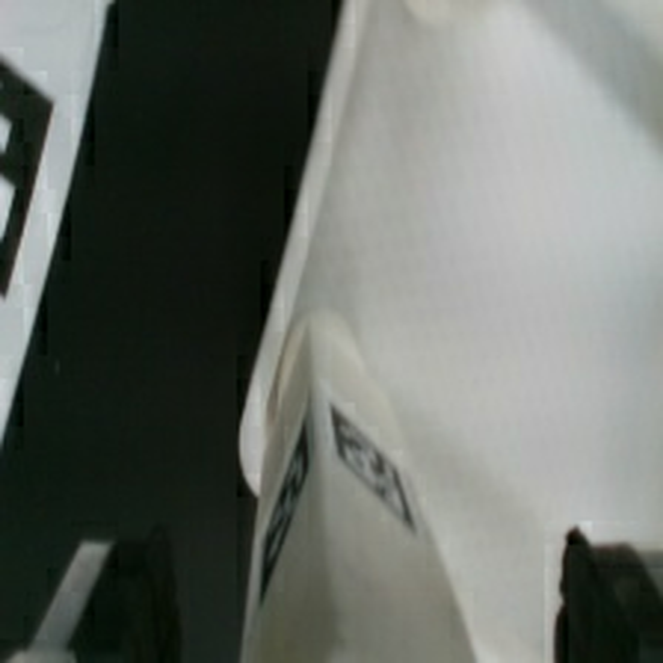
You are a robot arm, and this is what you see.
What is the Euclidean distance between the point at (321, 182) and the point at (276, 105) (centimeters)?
The distance is about 2.6 centimeters.

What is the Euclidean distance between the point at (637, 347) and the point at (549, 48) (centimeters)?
The distance is about 8.2 centimeters.

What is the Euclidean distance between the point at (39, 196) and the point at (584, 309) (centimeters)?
The distance is about 21.8 centimeters.

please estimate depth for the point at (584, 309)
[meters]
Looks like 0.197 meters.

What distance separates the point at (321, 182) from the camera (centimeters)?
Somewhere near 17.2 centimeters.

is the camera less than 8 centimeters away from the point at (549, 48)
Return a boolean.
False

